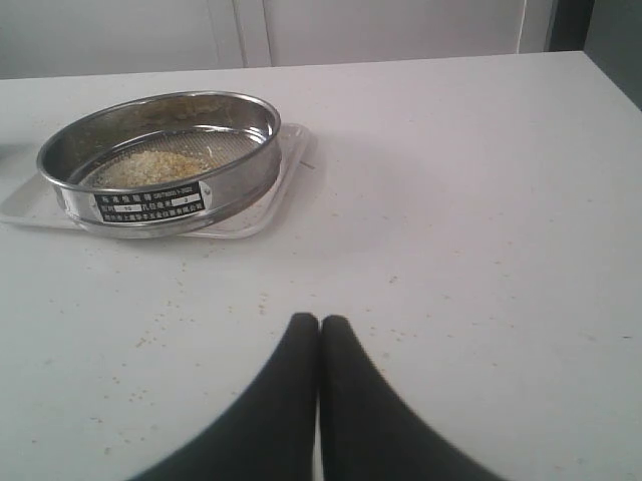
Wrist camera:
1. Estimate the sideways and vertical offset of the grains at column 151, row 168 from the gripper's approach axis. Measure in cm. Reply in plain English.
Aligning the claw with the grains at column 151, row 168 in the tool frame takes 14.9 cm to the left and 4.4 cm down.
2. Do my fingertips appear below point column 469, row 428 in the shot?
No.
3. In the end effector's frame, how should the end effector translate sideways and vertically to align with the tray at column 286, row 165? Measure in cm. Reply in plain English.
To center the tray at column 286, row 165 on the tool axis, the gripper moves 2.7 cm to the left and 4.7 cm down.
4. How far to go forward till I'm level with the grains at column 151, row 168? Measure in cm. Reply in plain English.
Only counting the approach direction, the grains at column 151, row 168 are forward of the fingertip plane by 34.3 cm.
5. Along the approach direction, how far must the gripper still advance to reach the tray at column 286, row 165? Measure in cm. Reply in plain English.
The forward offset of the tray at column 286, row 165 from the gripper's fingertips along the gripper's pointing direction is 36.3 cm.
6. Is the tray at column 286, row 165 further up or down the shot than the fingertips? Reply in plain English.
The tray at column 286, row 165 is further up in the shot.
